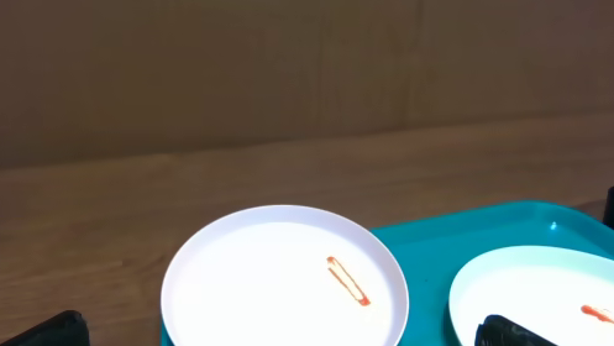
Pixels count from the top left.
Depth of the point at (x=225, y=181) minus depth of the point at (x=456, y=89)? Approx. -0.146 m
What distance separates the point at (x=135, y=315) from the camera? Approx. 0.313 m
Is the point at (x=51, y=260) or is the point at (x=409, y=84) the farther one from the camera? The point at (x=409, y=84)
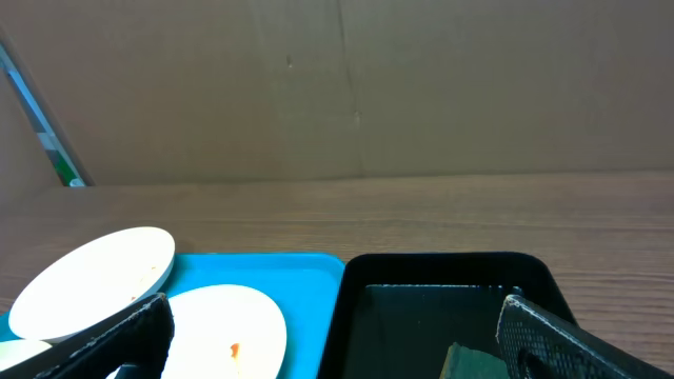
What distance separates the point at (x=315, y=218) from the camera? Approx. 0.547 m
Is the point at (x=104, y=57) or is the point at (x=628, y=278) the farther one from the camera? The point at (x=104, y=57)
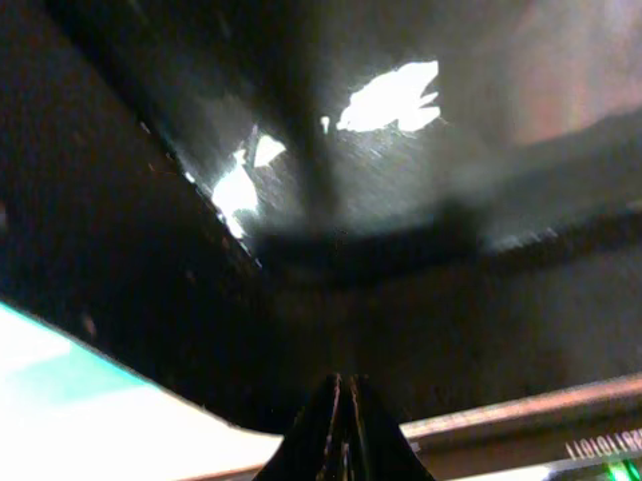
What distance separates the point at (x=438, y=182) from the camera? Approx. 0.128 m
